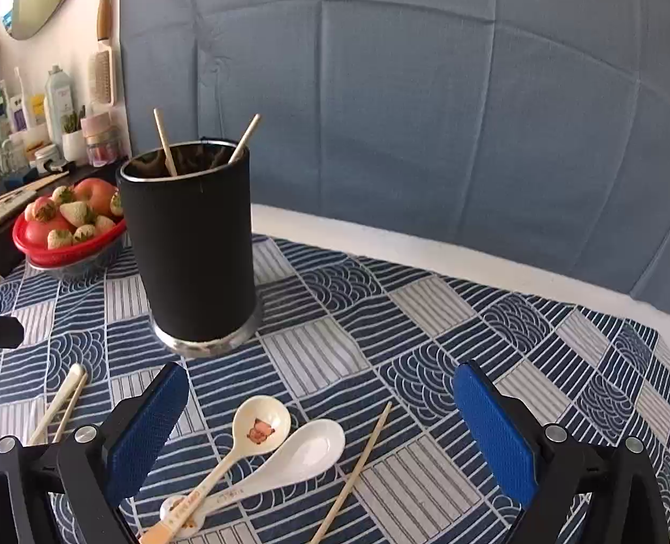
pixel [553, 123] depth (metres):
0.301
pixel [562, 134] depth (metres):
0.304
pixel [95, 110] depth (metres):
0.451
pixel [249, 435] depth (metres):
0.212
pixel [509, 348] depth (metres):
0.305
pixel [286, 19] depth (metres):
0.320
